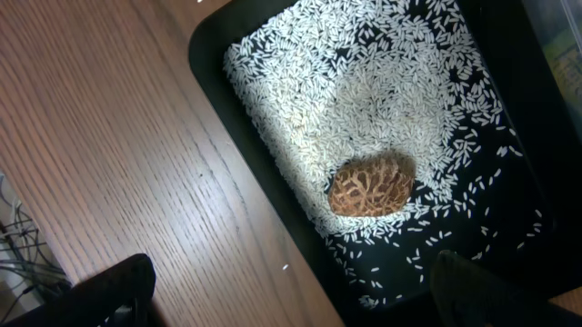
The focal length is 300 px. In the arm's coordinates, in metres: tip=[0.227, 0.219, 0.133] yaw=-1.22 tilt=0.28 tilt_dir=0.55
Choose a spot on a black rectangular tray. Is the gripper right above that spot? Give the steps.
Black rectangular tray: at (544, 269)
Going straight down, the gripper lands at: (302, 175)
Gap right in the image ≈ 0.185 m
Gap up in the image ≈ -0.068 m
Image right, in the arm's axes = (cos(yaw), sin(yaw)) = (cos(-1.22), sin(-1.22)) = (0.344, -0.939)
Image up, in the arm's axes = (-sin(yaw), cos(yaw)) = (0.939, 0.344)
Move = gap right · image right + gap up · image up = 0.185 · (0.344, -0.939) + (-0.068) · (0.939, 0.344) = (0.000, -0.197) m
Goal = tip + move = (0.227, 0.219) + (0.000, -0.197) = (0.227, 0.022) m
Length of the move = √(0.000² + (-0.197)²) = 0.197 m
Lined up (within 0.02 m)? 0.197 ≥ 0.02, so no
